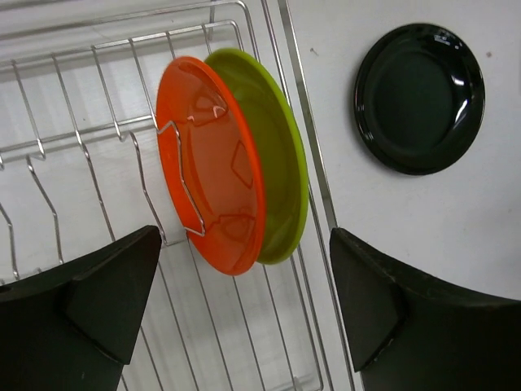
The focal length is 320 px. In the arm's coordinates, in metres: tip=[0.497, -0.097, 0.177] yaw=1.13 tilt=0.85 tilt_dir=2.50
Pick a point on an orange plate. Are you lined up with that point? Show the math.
Orange plate: pixel (217, 160)
Spot straight below the gripper: (221, 213)
Gap right in the picture ≈ -0.004 m
Gap up in the picture ≈ 0.039 m
Picture right, in the arm's axes = (cos(yaw), sin(yaw)) = (cos(1.13), sin(1.13)) = (0.427, 0.904)
Picture up, in the arm's axes = (-sin(yaw), cos(yaw)) = (-0.904, 0.427)
Move = gap right × picture right + gap up × picture up = -0.004 × (0.427, 0.904) + 0.039 × (-0.904, 0.427) = (-0.037, 0.013) m
Target = tip + move = (0.497, -0.097) + (-0.037, 0.013) = (0.460, -0.084) m
Distance to move = √((-0.037)² + 0.013²) = 0.039 m
Lined up (within 0.02 m)? 0.039 ≥ 0.02, so no
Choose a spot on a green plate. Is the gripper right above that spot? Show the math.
Green plate: pixel (261, 99)
Spot straight below the gripper: (221, 213)
Gap right in the picture ≈ 0.017 m
Gap up in the picture ≈ 0.071 m
Picture right, in the arm's axes = (cos(yaw), sin(yaw)) = (cos(1.13), sin(1.13)) = (0.427, 0.904)
Picture up, in the arm's axes = (-sin(yaw), cos(yaw)) = (-0.904, 0.427)
Move = gap right × picture right + gap up × picture up = 0.017 × (0.427, 0.904) + 0.071 × (-0.904, 0.427) = (-0.057, 0.046) m
Target = tip + move = (0.497, -0.097) + (-0.057, 0.046) = (0.440, -0.051) m
Distance to move = √((-0.057)² + 0.046²) = 0.073 m
Lined up (within 0.02 m)? 0.073 ≥ 0.02, so no
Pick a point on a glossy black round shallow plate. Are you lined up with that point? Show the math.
Glossy black round shallow plate: pixel (420, 85)
Spot straight below the gripper: (221, 213)
Gap right in the picture ≈ 0.216 m
Gap up in the picture ≈ 0.124 m
Picture right, in the arm's axes = (cos(yaw), sin(yaw)) = (cos(1.13), sin(1.13)) = (0.427, 0.904)
Picture up, in the arm's axes = (-sin(yaw), cos(yaw)) = (-0.904, 0.427)
Move = gap right × picture right + gap up × picture up = 0.216 × (0.427, 0.904) + 0.124 × (-0.904, 0.427) = (-0.020, 0.248) m
Target = tip + move = (0.497, -0.097) + (-0.020, 0.248) = (0.477, 0.151) m
Distance to move = √((-0.020)² + 0.248²) = 0.249 m
Lined up (within 0.02 m)? 0.249 ≥ 0.02, so no
